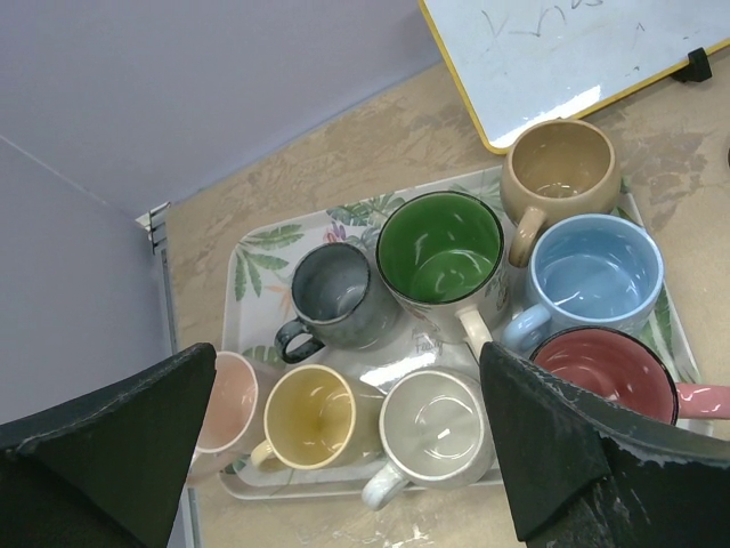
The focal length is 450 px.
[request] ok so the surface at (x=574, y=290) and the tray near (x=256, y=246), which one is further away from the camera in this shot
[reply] I'd go with the tray near (x=256, y=246).
